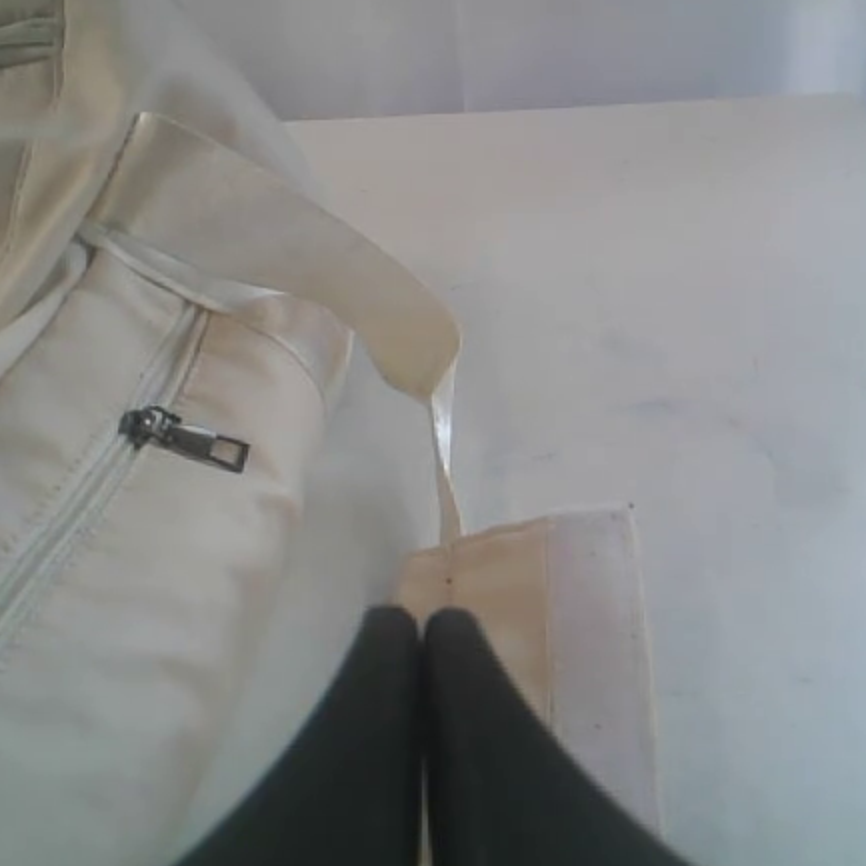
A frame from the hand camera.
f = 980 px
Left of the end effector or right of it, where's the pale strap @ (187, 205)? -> Left
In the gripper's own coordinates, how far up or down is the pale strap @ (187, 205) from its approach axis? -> Up by 30 millimeters
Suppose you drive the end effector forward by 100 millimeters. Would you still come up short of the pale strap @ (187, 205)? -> Yes
